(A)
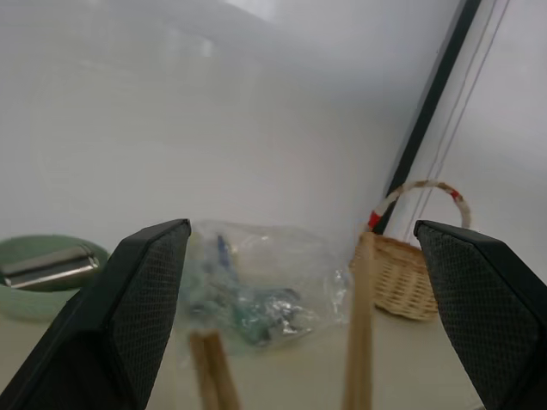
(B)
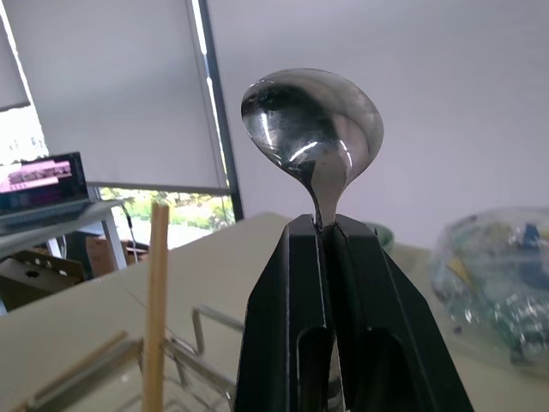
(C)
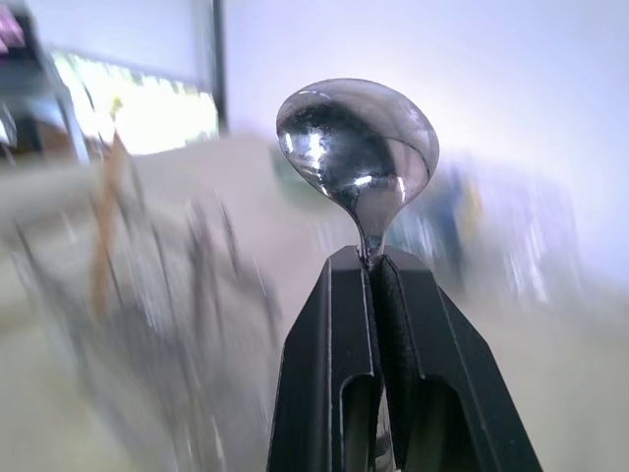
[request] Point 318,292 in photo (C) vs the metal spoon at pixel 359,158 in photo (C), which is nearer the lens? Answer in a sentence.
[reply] The nearer one is point 318,292 in photo (C).
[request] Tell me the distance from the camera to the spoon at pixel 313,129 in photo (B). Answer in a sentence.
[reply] It's 0.099 m away.
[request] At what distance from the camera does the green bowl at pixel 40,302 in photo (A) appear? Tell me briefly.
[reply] Looks like 0.357 m.
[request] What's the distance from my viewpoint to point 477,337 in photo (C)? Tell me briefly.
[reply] Depth: 0.065 m.
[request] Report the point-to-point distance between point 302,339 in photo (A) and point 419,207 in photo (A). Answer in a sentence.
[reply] I get 0.486 m.
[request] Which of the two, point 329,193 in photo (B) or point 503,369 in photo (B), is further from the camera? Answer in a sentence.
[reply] Point 503,369 in photo (B) is the farther one.
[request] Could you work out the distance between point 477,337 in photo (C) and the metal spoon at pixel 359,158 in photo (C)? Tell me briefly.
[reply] Close to 0.055 m.
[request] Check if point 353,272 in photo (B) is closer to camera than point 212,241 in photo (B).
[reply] yes
